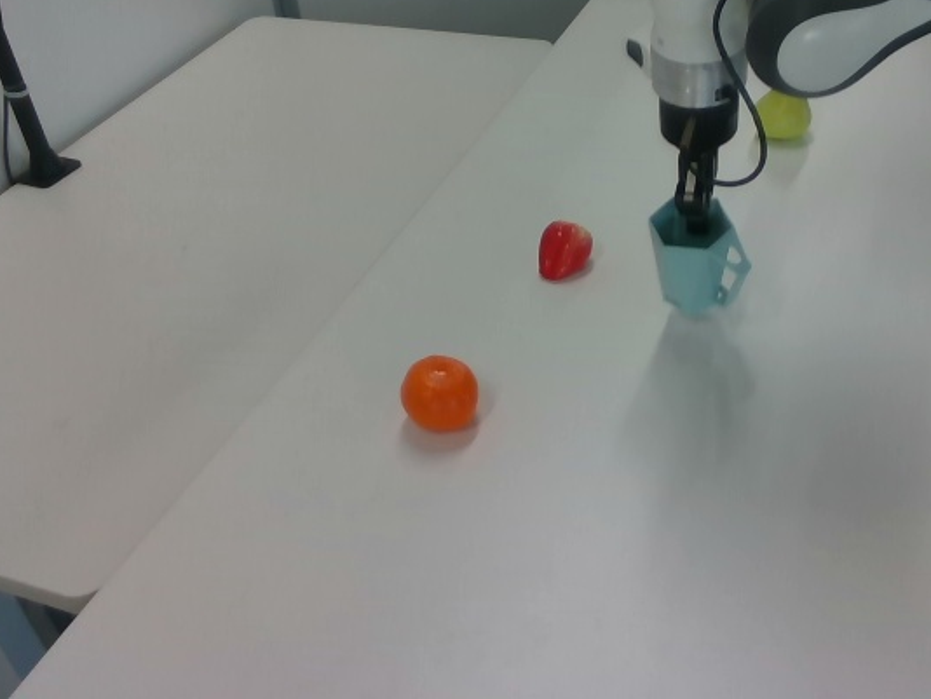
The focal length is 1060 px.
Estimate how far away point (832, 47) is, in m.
0.81
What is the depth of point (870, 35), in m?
0.81
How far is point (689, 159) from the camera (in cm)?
100.7
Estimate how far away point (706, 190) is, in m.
1.05
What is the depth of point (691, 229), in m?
1.10
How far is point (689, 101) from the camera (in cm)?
95.4
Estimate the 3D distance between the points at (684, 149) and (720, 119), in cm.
4.5
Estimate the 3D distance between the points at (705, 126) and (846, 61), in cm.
18.4
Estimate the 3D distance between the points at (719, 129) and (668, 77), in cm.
7.6
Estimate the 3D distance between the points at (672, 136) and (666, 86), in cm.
6.0
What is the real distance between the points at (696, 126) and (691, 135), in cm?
1.1
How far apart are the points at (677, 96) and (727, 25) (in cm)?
8.1
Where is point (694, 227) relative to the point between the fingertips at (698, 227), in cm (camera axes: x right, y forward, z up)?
-0.6, -1.6, -0.1
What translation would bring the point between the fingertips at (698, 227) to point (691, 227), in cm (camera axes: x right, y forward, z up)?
-1.0, -1.8, -0.1
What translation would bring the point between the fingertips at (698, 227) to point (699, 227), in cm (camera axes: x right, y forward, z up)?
-0.1, -2.1, -0.1
